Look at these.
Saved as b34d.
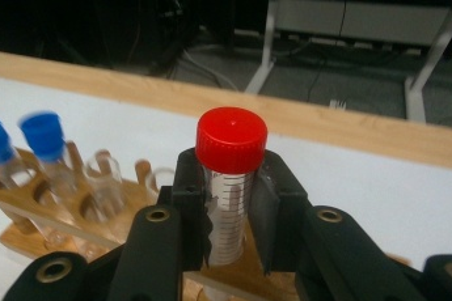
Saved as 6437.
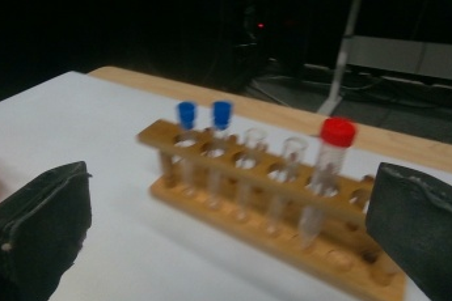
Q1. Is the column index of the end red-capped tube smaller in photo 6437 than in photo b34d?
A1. no

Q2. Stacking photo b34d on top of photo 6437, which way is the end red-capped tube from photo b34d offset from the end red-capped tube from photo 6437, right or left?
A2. left

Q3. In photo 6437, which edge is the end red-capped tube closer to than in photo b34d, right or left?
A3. right

